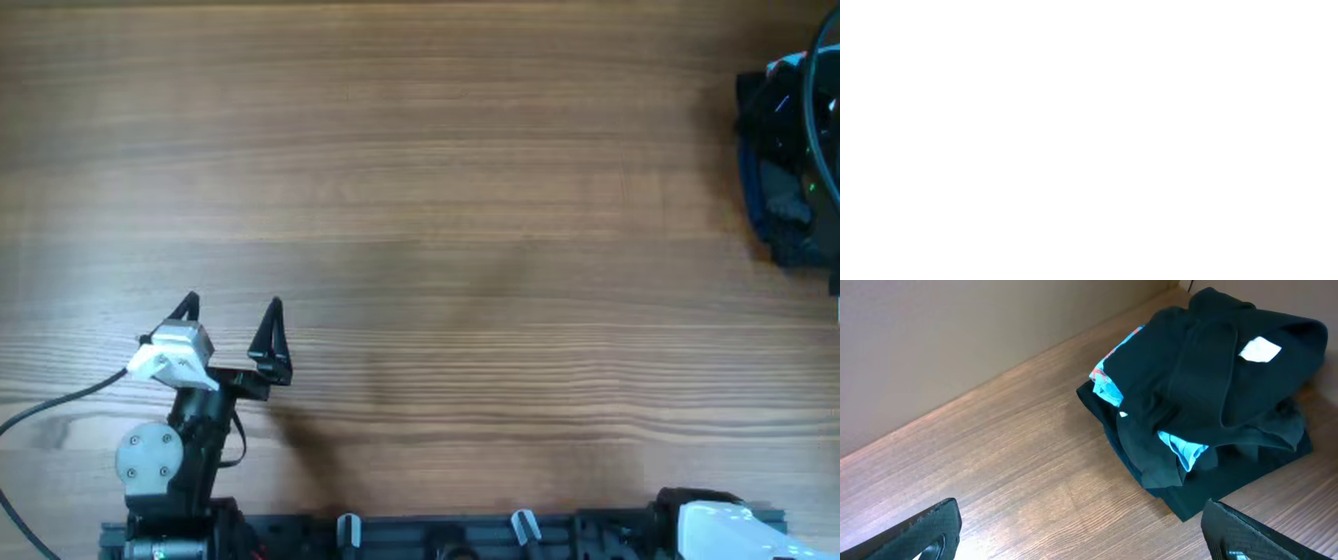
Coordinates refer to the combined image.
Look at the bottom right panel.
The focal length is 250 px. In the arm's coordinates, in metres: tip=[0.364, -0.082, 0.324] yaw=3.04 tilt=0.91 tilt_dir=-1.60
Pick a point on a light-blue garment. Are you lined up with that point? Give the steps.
Light-blue garment: at (1108, 389)
Going straight down, the gripper lands at: (1105, 540)
Error right in the image ~ 0.012 m
Error up in the image ~ 0.216 m
Image right, in the arm's axes = (cos(yaw), sin(yaw)) = (cos(3.04), sin(3.04)) = (-0.995, 0.101)
Image up, in the arm's axes = (-sin(yaw), cos(yaw)) = (-0.101, -0.995)
Move = error right * image right + error up * image up = 0.012 * (-0.995, 0.101) + 0.216 * (-0.101, -0.995) = (-0.034, -0.214) m
Target = tip + move = (0.364, -0.082) + (-0.034, -0.214) = (0.330, -0.296) m
Distance to move = sqrt((-0.034)**2 + (-0.214)**2) = 0.217 m
Lined up (within 0.02 m)? 0.217 >= 0.02, so no
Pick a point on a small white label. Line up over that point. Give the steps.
Small white label: at (1260, 351)
Going straight down, the gripper lands at: (1105, 540)
Error right in the image ~ 0.173 m
Error up in the image ~ 0.175 m
Image right, in the arm's axes = (cos(yaw), sin(yaw)) = (cos(3.04), sin(3.04)) = (-0.995, 0.101)
Image up, in the arm's axes = (-sin(yaw), cos(yaw)) = (-0.101, -0.995)
Move = error right * image right + error up * image up = 0.173 * (-0.995, 0.101) + 0.175 * (-0.101, -0.995) = (-0.190, -0.157) m
Target = tip + move = (0.364, -0.082) + (-0.190, -0.157) = (0.174, -0.239) m
Distance to move = sqrt((-0.190)**2 + (-0.157)**2) = 0.246 m
Lined up already (within 0.02 m)? 0.246 >= 0.02, so no
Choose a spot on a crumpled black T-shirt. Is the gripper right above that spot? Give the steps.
Crumpled black T-shirt: at (1213, 367)
Going straight down, the gripper lands at: (1105, 540)
Error right in the image ~ 0.126 m
Error up in the image ~ 0.165 m
Image right, in the arm's axes = (cos(yaw), sin(yaw)) = (cos(3.04), sin(3.04)) = (-0.995, 0.101)
Image up, in the arm's axes = (-sin(yaw), cos(yaw)) = (-0.101, -0.995)
Move = error right * image right + error up * image up = 0.126 * (-0.995, 0.101) + 0.165 * (-0.101, -0.995) = (-0.142, -0.151) m
Target = tip + move = (0.364, -0.082) + (-0.142, -0.151) = (0.222, -0.233) m
Distance to move = sqrt((-0.142)**2 + (-0.151)**2) = 0.207 m
Lined up (within 0.02 m)? 0.207 >= 0.02, so no
